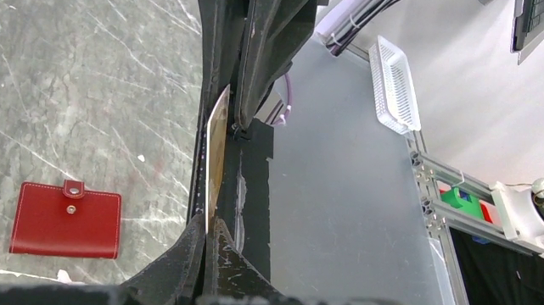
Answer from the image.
The card holder at (68, 218) should sit in the middle of the final image. Adding canvas is not allowed, only trimming: which side, right or left?
a: left b: right
b: right

If a curtain were drawn across the photo starting from the right edge, would the card holder at (68, 218) be hidden before the centre is?
a: no b: yes
a: no

